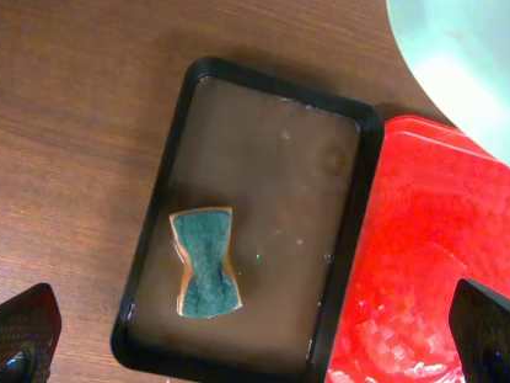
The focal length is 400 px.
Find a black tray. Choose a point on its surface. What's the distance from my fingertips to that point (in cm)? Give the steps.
Where the fingertips would meet: pixel (253, 303), depth ~ 9.5 cm
Black tray: pixel (143, 357), depth ~ 34.1 cm
Ahead = object depth - fingertip depth = 34.1 - 9.5 = 24.6 cm
Right of the fingertips ~ -9.8 cm
Down from the fingertips ~ 13.4 cm
Total distance = sqrt(ahead**2 + right**2 + down**2) = sqrt(24.6**2 + (-9.8)**2 + 13.4**2) = 29.7 cm
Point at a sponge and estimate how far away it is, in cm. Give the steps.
Location: (209, 297)
Edge pixels: (199, 210), (210, 316)
Apparent span = sqrt((210 - 199)**2 + (316 - 210)**2) = 107 px
Real span ~ 9.2 cm
Depth = focal length * real span / apparent span = 400 * 9.2 / 107 = 34.4 cm
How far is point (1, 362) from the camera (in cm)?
7.5
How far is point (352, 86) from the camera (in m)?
0.411
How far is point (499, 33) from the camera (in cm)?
18.1
